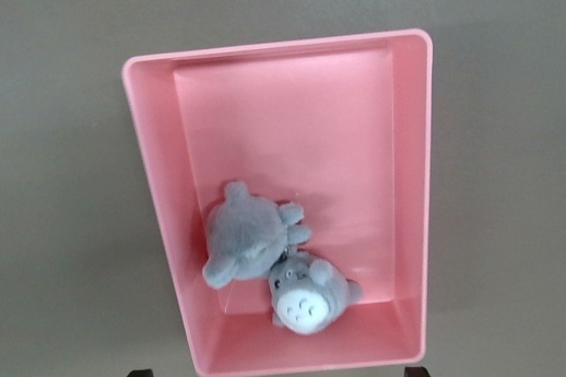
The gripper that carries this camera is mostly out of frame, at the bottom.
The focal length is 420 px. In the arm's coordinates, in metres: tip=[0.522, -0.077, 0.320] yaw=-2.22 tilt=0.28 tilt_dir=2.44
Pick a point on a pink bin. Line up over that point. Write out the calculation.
Pink bin: pixel (320, 121)
Where the gripper would land: (297, 164)
Gap right in the picture ≈ 0.024 m
Gap up in the picture ≈ 0.046 m
Picture right, in the arm's axes = (cos(yaw), sin(yaw)) = (cos(-2.22), sin(-2.22)) = (-0.605, -0.797)
Picture up, in the arm's axes = (-sin(yaw), cos(yaw)) = (0.797, -0.605)
Move = gap right × picture right + gap up × picture up = 0.024 × (-0.605, -0.797) + 0.046 × (0.797, -0.605) = (0.022, -0.047) m
Goal = tip + move = (0.522, -0.077) + (0.022, -0.047) = (0.544, -0.124) m
Length of the move = √(0.022² + (-0.047)²) = 0.052 m
Lined up already (within 0.02 m)? 0.052 ≥ 0.02, so no
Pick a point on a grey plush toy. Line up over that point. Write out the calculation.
Grey plush toy: pixel (310, 293)
Where the gripper would land: (297, 164)
Gap right in the picture ≈ 0.014 m
Gap up in the picture ≈ -0.119 m
Picture right, in the arm's axes = (cos(yaw), sin(yaw)) = (cos(-2.22), sin(-2.22)) = (-0.605, -0.797)
Picture up, in the arm's axes = (-sin(yaw), cos(yaw)) = (0.797, -0.605)
Move = gap right × picture right + gap up × picture up = 0.014 × (-0.605, -0.797) + (-0.119) × (0.797, -0.605) = (-0.103, 0.061) m
Goal = tip + move = (0.522, -0.077) + (-0.103, 0.061) = (0.419, -0.016) m
Length of the move = √((-0.103)² + 0.061²) = 0.120 m
Lined up already (within 0.02 m)? 0.120 ≥ 0.02, so no
